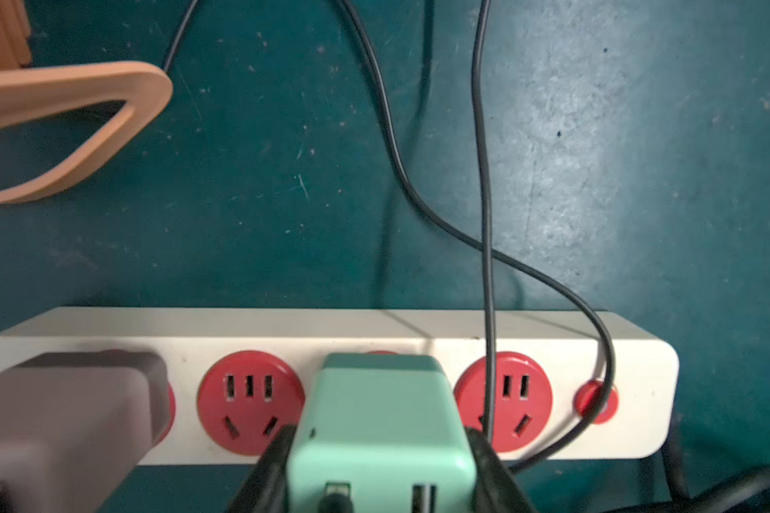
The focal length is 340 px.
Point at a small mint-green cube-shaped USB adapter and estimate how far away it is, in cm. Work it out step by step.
Pixel: (381, 443)
Endpoints: (289, 456), (473, 460)
Span in pixels = √((473 - 289)² + (460 - 456)²) = 184 px
Real span ≈ 3.9 cm
Depth = focal length × real span / span in pixels = 340 × 3.9 / 184 = 7.2 cm
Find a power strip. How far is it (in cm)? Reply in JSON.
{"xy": [194, 337], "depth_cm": 11.2}
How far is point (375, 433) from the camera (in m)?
0.076
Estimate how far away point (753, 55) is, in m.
0.136
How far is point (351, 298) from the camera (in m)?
0.142
